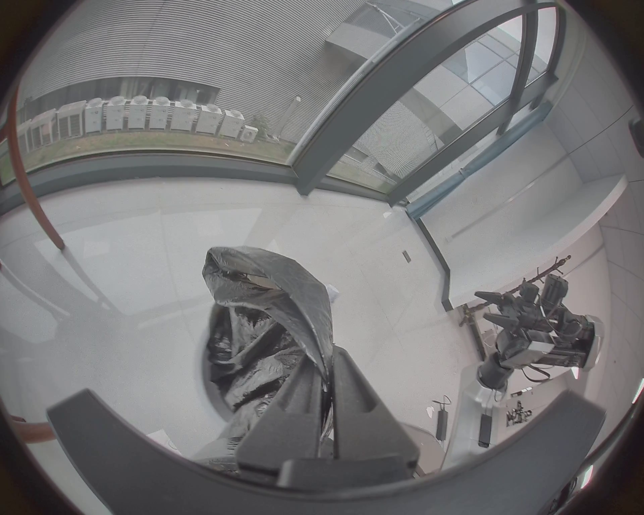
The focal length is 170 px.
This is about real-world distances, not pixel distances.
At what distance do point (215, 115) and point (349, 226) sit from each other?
872mm

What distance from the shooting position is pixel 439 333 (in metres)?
1.250

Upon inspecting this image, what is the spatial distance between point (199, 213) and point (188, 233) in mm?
87

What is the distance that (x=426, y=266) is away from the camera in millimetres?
1822

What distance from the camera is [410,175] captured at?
1.722 meters

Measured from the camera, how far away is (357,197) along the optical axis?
1.383 m

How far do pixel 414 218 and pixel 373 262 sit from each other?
1922 mm

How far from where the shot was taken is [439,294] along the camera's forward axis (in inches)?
66.75

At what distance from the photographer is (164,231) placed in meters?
0.389

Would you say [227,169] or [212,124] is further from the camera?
[227,169]

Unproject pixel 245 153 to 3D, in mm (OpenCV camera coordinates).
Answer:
(-319, -443, 636)

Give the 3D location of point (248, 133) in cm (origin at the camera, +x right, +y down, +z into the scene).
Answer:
(-28.3, -48.3, 55.8)

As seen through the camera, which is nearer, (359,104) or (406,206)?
(359,104)

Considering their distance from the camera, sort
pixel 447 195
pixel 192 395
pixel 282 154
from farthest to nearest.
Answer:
pixel 447 195 → pixel 282 154 → pixel 192 395

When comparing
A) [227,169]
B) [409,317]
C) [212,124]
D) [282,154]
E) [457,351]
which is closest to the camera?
[212,124]

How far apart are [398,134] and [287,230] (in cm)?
104.2

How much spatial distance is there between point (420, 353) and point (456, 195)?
235.1cm

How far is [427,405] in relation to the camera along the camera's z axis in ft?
2.410

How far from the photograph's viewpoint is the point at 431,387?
84.7 centimetres

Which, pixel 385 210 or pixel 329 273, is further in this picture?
pixel 385 210

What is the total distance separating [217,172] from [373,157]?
3.392 feet

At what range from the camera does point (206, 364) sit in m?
0.327

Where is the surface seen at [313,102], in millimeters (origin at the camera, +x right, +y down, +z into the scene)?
(-33, -637, 570)
